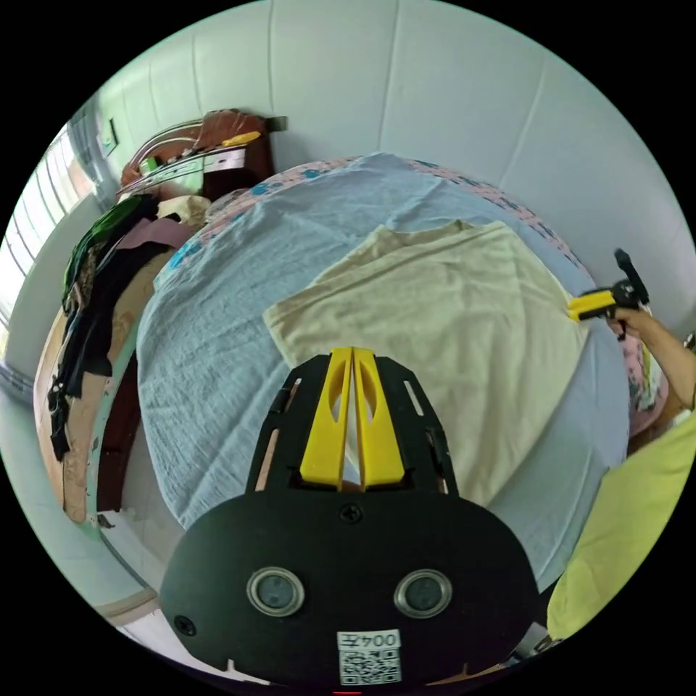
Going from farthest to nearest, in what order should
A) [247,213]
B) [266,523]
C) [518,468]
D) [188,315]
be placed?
[247,213] > [188,315] > [518,468] > [266,523]

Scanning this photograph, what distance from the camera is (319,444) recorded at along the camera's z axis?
0.069m

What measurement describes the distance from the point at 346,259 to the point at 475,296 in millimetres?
269

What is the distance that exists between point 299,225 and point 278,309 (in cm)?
27.0

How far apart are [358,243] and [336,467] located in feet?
1.458

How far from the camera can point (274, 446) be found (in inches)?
2.66

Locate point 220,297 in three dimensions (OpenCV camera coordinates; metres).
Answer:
(-0.255, -0.112, 0.344)

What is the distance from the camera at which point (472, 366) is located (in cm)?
29.8

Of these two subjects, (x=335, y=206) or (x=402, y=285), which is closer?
(x=402, y=285)

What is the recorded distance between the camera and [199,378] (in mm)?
283

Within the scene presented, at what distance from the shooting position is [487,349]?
1.027ft

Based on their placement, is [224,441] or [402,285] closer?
[224,441]

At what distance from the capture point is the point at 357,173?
1.841 feet

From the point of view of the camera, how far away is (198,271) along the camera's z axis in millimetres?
352

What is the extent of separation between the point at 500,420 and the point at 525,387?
0.097 metres

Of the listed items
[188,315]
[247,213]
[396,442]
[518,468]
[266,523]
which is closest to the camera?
[266,523]

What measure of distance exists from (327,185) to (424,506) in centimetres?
74.9

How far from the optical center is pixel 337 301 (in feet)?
1.097

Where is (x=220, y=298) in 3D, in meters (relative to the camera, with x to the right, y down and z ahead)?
(-0.252, -0.110, 0.344)

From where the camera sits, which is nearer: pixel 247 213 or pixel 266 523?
pixel 266 523

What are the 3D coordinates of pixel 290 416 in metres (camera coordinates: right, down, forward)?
(-0.024, 0.025, 0.078)

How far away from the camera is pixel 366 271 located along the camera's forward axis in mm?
364

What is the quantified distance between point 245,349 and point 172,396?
162 millimetres
